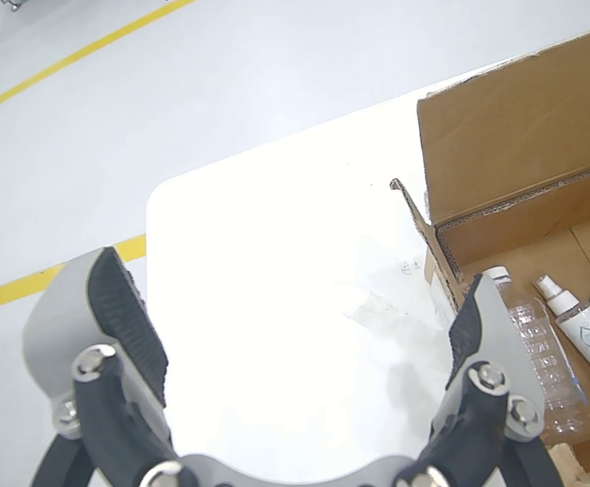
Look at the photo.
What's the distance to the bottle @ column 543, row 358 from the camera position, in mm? The bottle @ column 543, row 358 sits about 357 millimeters away.
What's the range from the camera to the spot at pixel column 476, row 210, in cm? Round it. 30 centimeters from the camera.
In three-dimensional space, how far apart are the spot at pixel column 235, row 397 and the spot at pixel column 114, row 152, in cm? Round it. Around 155 centimeters, point to point.
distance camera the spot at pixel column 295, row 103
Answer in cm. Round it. I'd say 143 centimeters.
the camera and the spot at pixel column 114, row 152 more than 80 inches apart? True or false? False
